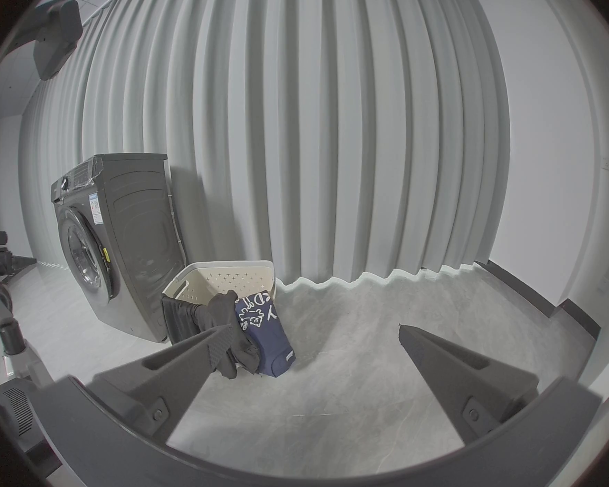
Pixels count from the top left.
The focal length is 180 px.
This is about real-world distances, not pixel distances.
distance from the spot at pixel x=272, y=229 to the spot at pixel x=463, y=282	138.5cm
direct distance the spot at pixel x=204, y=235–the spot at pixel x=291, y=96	95.5cm
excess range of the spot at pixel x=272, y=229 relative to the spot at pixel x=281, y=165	19.3cm
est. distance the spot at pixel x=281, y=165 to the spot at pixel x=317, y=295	74.7cm
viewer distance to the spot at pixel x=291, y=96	74.9cm
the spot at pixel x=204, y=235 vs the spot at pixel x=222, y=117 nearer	the spot at pixel x=222, y=117
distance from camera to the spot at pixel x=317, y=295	104.4cm
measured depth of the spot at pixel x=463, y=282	101.2cm
